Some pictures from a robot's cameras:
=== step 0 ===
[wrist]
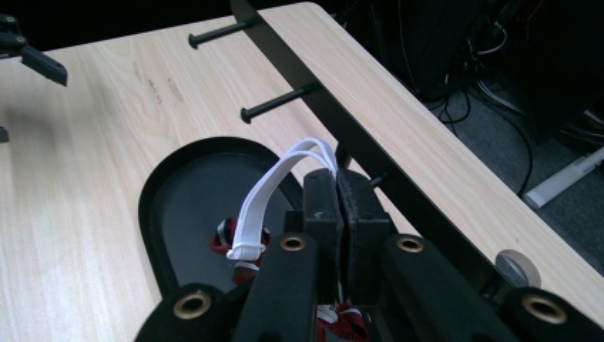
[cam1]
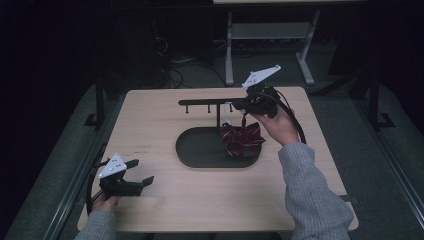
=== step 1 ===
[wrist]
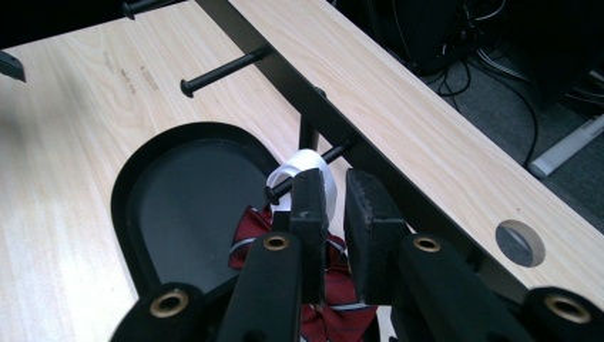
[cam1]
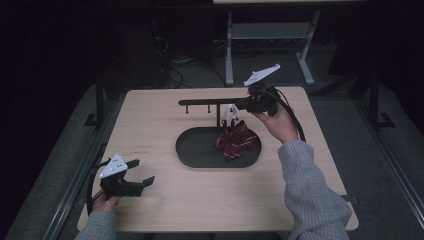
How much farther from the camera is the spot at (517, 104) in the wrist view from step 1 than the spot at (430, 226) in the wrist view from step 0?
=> 124.5 cm
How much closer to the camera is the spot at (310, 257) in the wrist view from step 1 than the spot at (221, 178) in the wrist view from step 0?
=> 27.4 cm
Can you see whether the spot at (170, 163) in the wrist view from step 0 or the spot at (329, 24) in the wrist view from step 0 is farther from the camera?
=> the spot at (329, 24) in the wrist view from step 0
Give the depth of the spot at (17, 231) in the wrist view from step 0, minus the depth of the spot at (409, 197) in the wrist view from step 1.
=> 17.6 cm
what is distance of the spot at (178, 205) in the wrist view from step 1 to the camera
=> 30.5 cm
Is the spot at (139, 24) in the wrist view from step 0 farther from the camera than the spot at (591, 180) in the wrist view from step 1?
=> no
